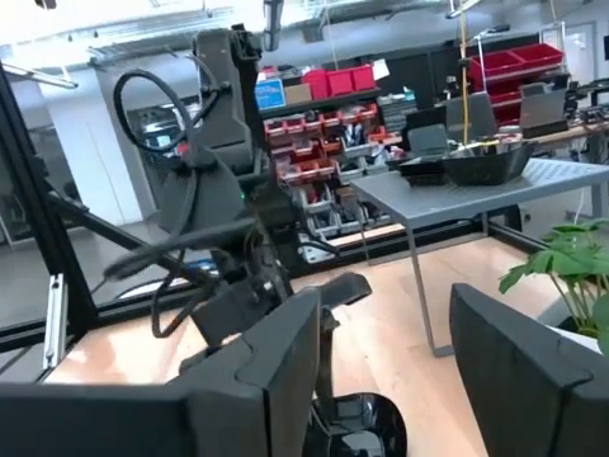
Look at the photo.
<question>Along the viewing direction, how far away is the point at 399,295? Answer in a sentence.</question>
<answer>That's 0.58 m.</answer>
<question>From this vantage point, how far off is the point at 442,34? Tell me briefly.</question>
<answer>Close to 4.33 m.</answer>
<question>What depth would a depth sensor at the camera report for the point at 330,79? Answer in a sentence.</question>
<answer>I'd say 2.14 m.</answer>
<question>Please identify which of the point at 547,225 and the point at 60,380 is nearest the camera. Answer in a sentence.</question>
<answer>It looks like the point at 60,380 is nearer.</answer>
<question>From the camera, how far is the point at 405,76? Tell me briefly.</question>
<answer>Maybe 4.25 m.</answer>
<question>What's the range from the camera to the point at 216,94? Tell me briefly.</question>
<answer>0.46 m from the camera.</answer>
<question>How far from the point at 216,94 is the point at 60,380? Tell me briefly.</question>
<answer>About 0.43 m apart.</answer>
